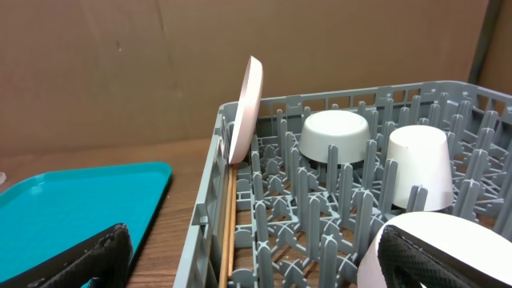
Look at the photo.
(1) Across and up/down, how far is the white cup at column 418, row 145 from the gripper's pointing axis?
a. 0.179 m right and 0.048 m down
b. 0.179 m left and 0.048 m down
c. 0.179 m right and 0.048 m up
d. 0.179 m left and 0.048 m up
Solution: a. 0.179 m right and 0.048 m down
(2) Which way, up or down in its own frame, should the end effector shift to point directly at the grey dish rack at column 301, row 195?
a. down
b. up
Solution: a. down
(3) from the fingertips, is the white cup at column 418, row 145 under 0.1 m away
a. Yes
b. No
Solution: b. No
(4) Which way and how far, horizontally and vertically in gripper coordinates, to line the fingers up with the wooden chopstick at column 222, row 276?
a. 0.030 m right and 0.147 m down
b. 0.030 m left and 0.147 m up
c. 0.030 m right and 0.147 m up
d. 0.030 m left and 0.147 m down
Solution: d. 0.030 m left and 0.147 m down
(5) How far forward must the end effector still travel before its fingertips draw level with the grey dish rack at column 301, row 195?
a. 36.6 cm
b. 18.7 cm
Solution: b. 18.7 cm
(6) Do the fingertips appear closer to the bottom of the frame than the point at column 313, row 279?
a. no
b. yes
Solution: a. no
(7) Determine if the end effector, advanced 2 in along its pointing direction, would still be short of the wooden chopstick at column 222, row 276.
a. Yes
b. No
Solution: a. Yes
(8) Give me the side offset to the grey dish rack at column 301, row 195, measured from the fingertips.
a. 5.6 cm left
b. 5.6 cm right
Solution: b. 5.6 cm right
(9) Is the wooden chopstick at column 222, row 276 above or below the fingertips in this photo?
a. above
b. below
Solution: b. below
